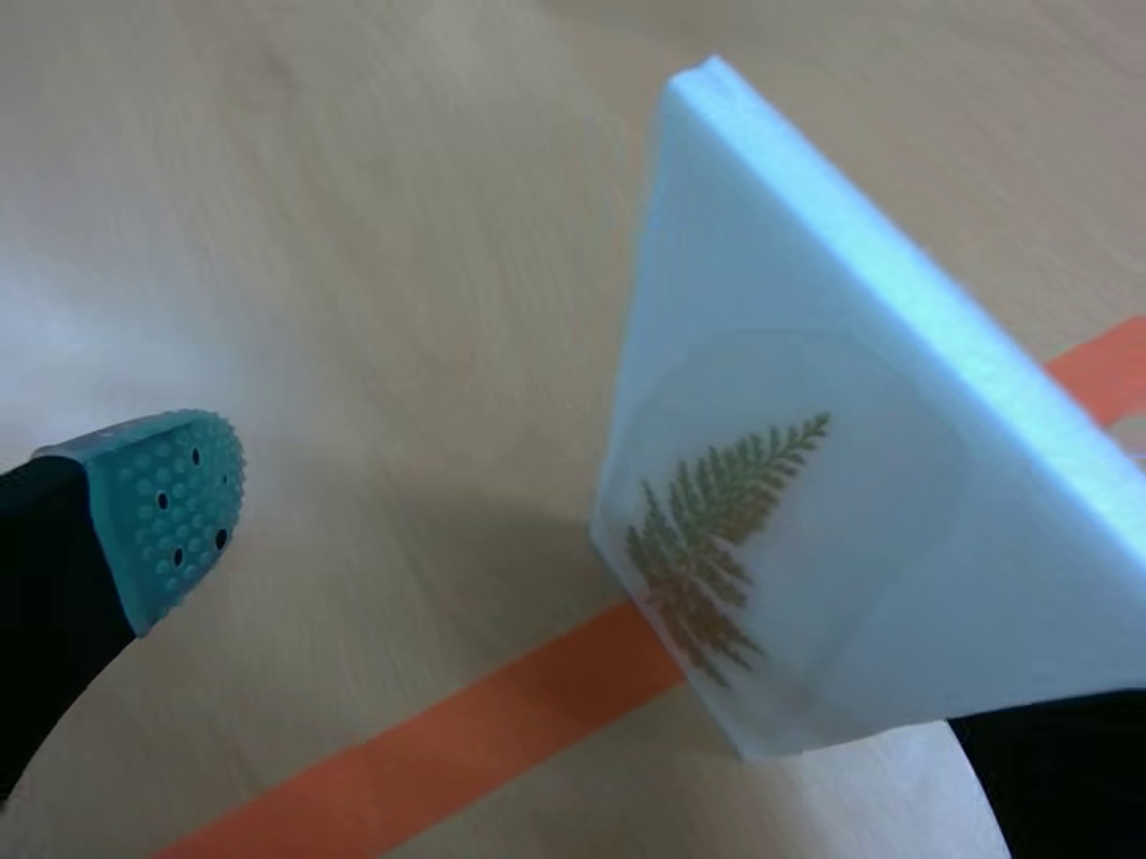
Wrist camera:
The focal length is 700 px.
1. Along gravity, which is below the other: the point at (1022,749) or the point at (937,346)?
the point at (1022,749)
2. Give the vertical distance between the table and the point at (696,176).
approx. 10.9 cm
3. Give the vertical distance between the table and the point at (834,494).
approx. 9.1 cm
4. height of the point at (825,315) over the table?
approx. 10.8 cm
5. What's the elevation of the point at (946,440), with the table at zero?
approx. 10.7 cm
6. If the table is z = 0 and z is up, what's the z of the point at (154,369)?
approx. 0.0 cm
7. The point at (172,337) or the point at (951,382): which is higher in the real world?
the point at (951,382)
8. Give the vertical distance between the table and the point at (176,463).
approx. 6.6 cm
